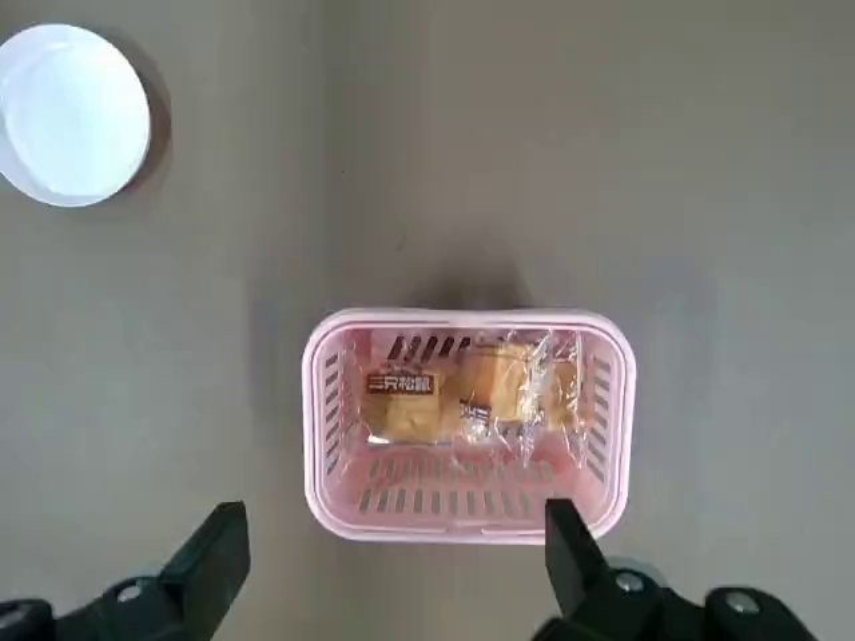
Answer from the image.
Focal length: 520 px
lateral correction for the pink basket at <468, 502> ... right
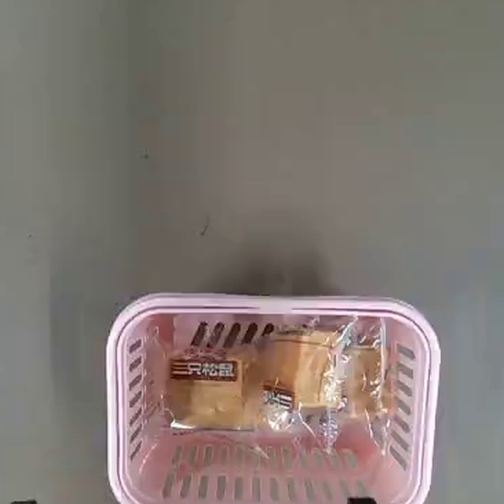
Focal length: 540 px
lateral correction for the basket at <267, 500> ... right
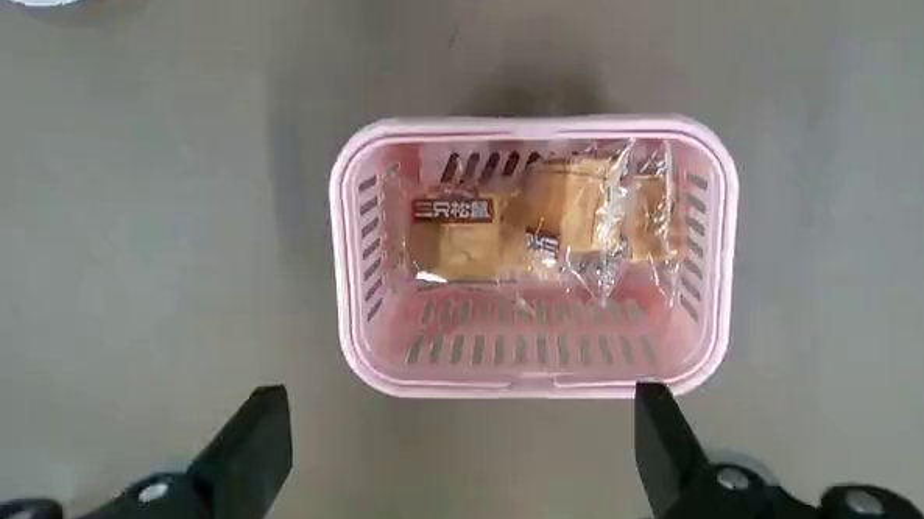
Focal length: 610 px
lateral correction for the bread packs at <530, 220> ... right
